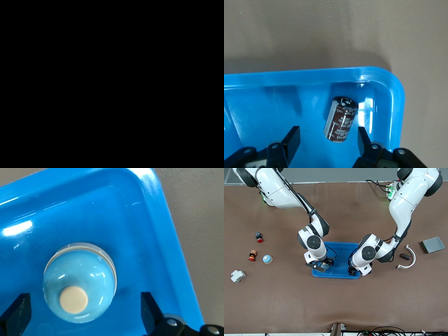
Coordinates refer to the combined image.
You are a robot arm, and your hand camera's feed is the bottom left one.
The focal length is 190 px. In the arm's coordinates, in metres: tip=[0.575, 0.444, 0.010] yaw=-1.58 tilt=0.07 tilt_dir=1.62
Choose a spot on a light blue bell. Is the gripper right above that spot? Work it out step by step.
Light blue bell: at (80, 282)
Going straight down, the gripper lands at: (85, 296)
Offset right in the image ≈ 0.001 m
Offset up in the image ≈ 0.025 m
Image right, in the arm's axes = (cos(yaw), sin(yaw)) = (cos(-1.58), sin(-1.58)) = (-0.009, -1.000)
Image up, in the arm's axes = (-sin(yaw), cos(yaw)) = (1.000, -0.009)
Move = offset right · image right + offset up · image up = 0.001 · (-0.009, -1.000) + 0.025 · (1.000, -0.009) = (0.025, -0.001) m
New position = tip + move = (0.575, 0.444) + (0.025, -0.001) = (0.600, 0.443) m
Distance to move = √(0.025² + (-0.001)²) = 0.025 m
Lined up (within 0.02 m)? 0.025 ≥ 0.02, so no
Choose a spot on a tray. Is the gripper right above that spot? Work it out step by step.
Tray: at (155, 193)
Going straight down, the gripper lands at: (85, 296)
Offset right in the image ≈ 0.053 m
Offset up in the image ≈ 0.085 m
Image right, in the arm's axes = (cos(yaw), sin(yaw)) = (cos(-1.58), sin(-1.58)) = (-0.009, -1.000)
Image up, in the arm's axes = (-sin(yaw), cos(yaw)) = (1.000, -0.009)
Move = offset right · image right + offset up · image up = 0.053 · (-0.009, -1.000) + 0.085 · (1.000, -0.009) = (0.085, -0.054) m
New position = tip + move = (0.575, 0.444) + (0.085, -0.054) = (0.660, 0.390) m
Distance to move = √(0.085² + (-0.054)²) = 0.101 m
Lined up (within 0.02 m)? 0.101 ≥ 0.02, so no
